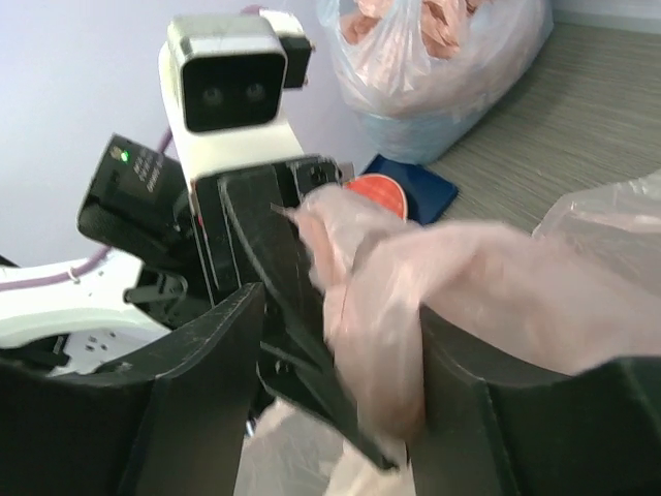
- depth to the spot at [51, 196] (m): 0.560
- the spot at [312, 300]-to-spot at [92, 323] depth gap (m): 0.179
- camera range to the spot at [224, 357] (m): 0.099
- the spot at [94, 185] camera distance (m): 0.222
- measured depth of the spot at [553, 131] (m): 0.554
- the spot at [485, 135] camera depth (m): 0.628
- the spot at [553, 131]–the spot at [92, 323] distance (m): 0.595
